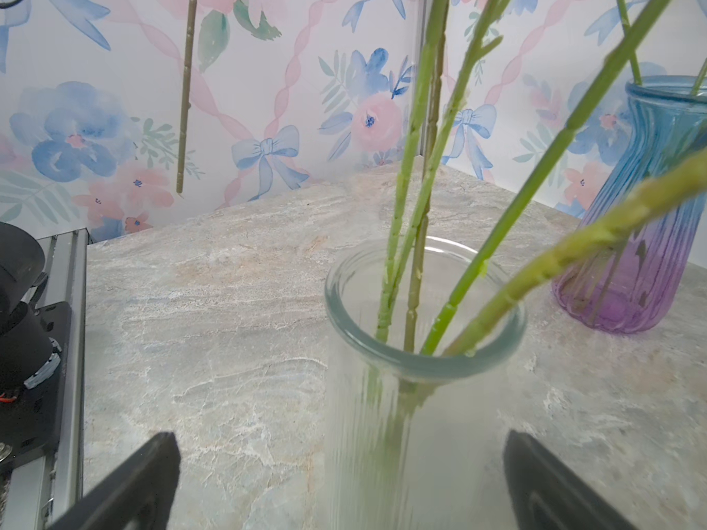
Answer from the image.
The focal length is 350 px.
If the hand keeps moving straight where it points, how far until the fingertips are level with the vase at (617, 291)? A rough figure will do. Reply in plain English. 0.23 m ahead.
Say whether the arm needs to shift left or right to align with the vase at (617, 291). Reply in plain English. Going by the photo, right.
